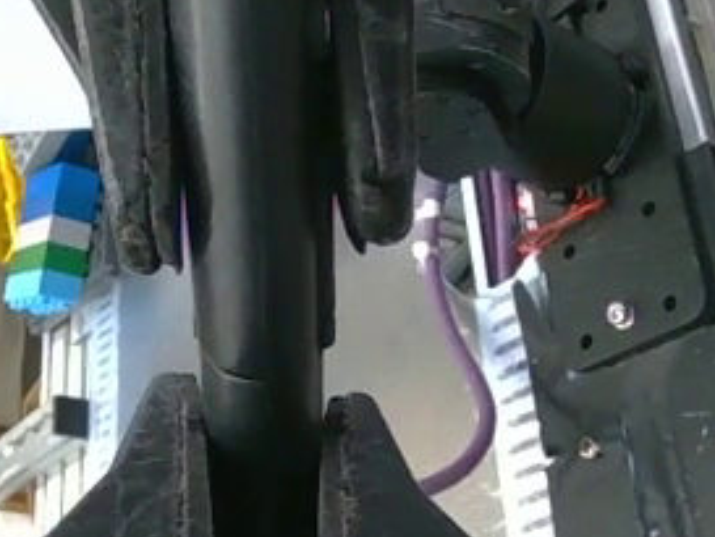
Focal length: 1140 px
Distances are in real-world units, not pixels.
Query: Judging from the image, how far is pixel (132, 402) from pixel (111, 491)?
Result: Somewhere around 68 cm.
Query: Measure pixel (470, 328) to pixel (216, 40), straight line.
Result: Roughly 43 cm in a straight line.
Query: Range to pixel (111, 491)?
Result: The camera is 10 cm from pixel (111, 491).
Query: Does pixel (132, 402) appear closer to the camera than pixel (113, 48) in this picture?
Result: No.
